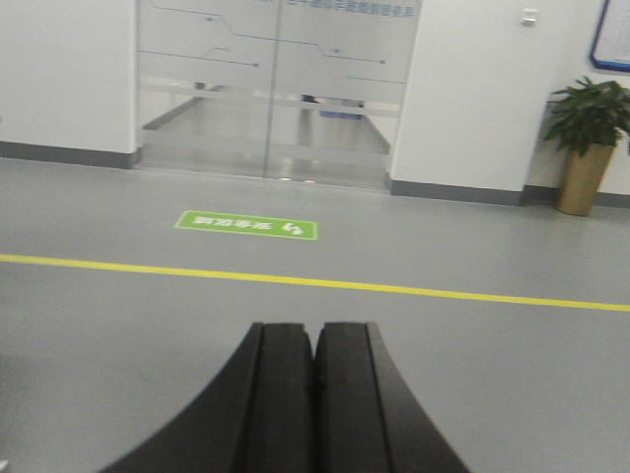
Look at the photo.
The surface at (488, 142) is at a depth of 346cm.
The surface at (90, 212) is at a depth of 262cm.
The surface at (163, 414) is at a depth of 136cm.
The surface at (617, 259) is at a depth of 285cm.
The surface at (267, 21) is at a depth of 316cm.
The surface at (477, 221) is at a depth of 320cm.
